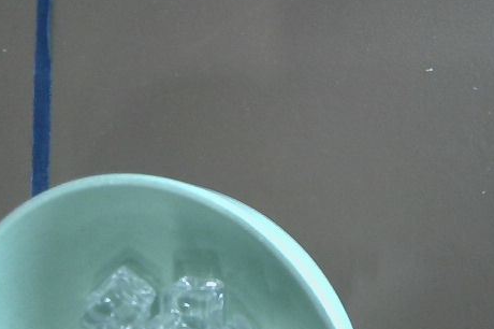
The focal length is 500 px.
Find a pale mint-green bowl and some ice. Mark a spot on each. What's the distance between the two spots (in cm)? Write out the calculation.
Pale mint-green bowl: pixel (39, 263), depth ≈ 17.0 cm
Ice: pixel (119, 303), depth ≈ 18.0 cm
Offset across the image ≈ 2.9 cm
Depth offset = 18.0 - 17.0 = 1.0 cm
Distance = √(offset across the image² + depth offset²) = √(2.9² + 1.0²) = 3.1 cm
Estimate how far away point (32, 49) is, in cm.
24.7
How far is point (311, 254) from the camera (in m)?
0.220
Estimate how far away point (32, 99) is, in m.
0.247
